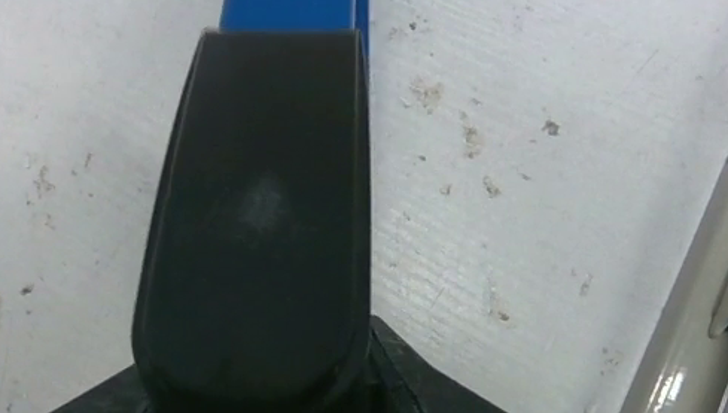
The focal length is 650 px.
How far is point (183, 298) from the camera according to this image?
0.255 feet

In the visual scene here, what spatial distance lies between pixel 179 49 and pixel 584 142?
0.110 m

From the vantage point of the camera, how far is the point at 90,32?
17.8 centimetres

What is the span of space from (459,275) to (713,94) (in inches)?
3.18

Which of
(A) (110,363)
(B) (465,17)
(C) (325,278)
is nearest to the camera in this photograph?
(C) (325,278)

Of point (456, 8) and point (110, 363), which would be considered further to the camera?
point (456, 8)

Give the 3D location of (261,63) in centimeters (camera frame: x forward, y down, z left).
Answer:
(10.0, -2.2, 1.6)

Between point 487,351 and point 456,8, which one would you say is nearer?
point 487,351

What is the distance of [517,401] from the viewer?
0.157m

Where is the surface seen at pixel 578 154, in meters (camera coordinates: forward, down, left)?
(0.172, -0.013, -0.054)

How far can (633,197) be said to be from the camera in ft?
0.554

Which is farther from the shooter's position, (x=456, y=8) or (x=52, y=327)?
(x=456, y=8)

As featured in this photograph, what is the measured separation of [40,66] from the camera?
0.175 metres

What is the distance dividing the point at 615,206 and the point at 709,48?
50 mm

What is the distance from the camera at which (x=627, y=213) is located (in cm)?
16.8

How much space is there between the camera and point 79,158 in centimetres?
16.9

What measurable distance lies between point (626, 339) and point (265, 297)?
113mm

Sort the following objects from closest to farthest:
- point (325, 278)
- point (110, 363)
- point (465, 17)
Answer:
point (325, 278) < point (110, 363) < point (465, 17)

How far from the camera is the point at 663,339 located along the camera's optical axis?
6.25 inches

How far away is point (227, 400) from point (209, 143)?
36 millimetres

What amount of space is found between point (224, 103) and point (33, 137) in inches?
4.04

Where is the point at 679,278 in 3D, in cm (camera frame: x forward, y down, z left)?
(16.4, 1.8, -7.6)

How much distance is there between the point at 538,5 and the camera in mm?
181
